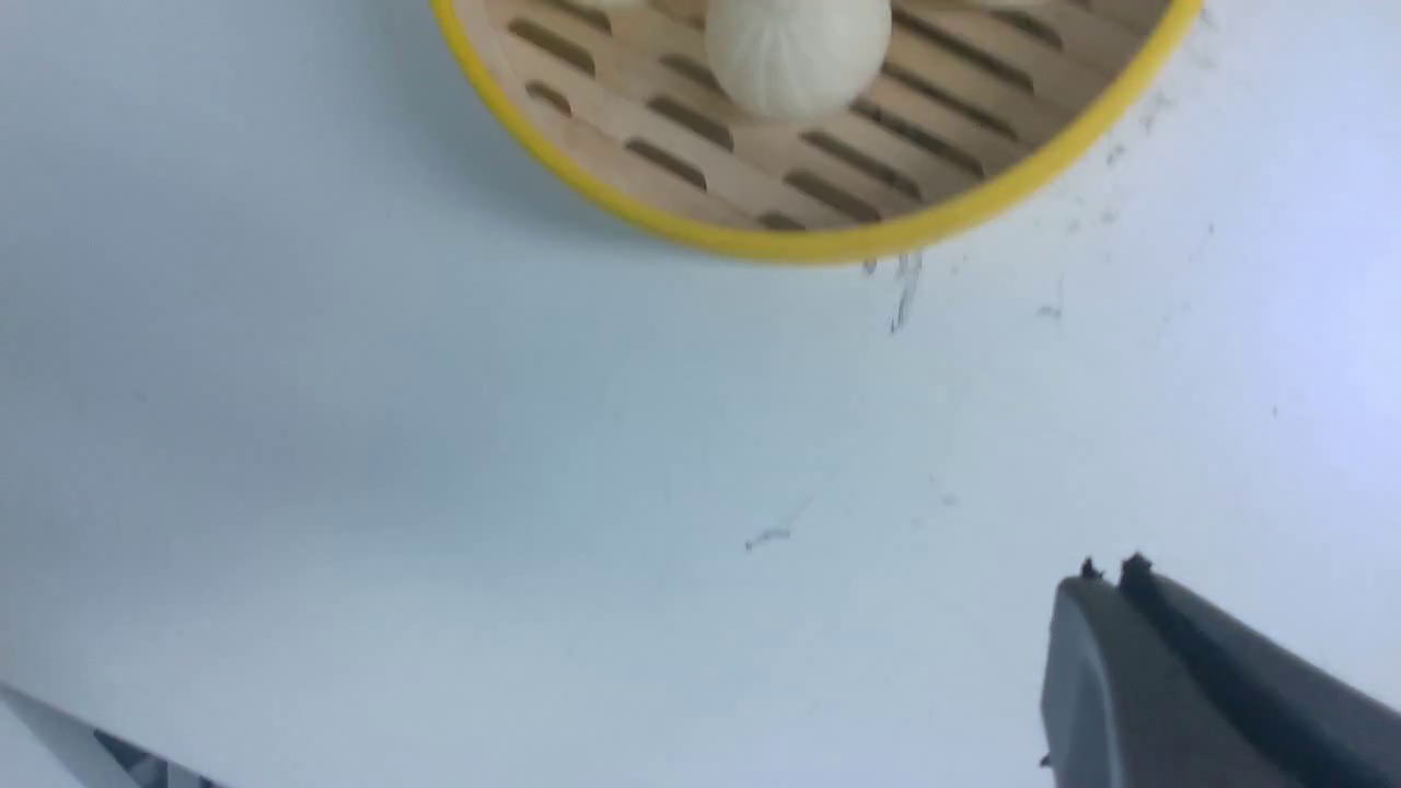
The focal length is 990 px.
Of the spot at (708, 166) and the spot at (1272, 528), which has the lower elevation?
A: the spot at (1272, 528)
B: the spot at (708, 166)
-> A: the spot at (1272, 528)
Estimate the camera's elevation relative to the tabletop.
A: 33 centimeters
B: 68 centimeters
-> A: 33 centimeters
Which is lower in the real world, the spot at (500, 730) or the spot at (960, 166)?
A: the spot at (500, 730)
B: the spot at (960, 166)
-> A: the spot at (500, 730)
